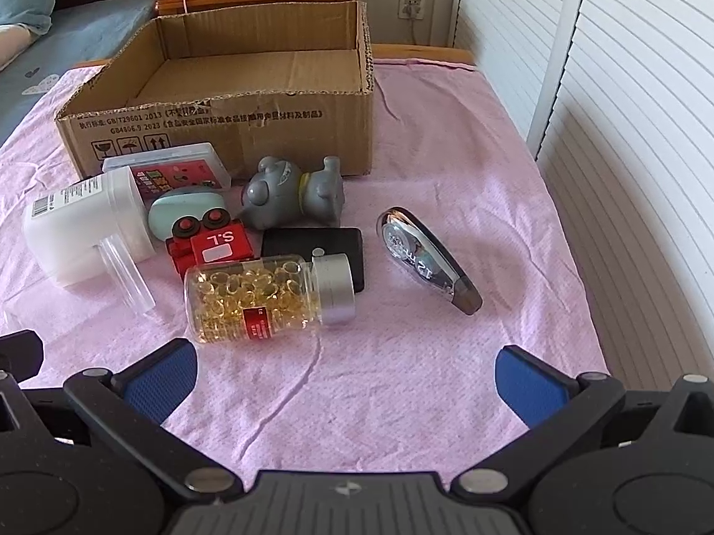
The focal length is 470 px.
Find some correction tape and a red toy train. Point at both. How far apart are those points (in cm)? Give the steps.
Correction tape: at (426, 263), depth ≈ 28.5 cm
Red toy train: at (214, 245), depth ≈ 28.7 cm
Offset across the image ≈ 13.3 cm
Depth offset = 28.7 - 28.5 = 0.2 cm
Total distance = √(offset across the image² + depth offset²) = √(13.3² + 0.2²) = 13.3 cm
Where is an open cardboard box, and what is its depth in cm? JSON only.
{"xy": [239, 111], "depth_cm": 31.7}
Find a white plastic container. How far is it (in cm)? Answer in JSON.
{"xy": [83, 226], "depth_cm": 26.7}
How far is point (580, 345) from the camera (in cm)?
26.4
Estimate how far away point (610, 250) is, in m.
0.551
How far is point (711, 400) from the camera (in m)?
0.066
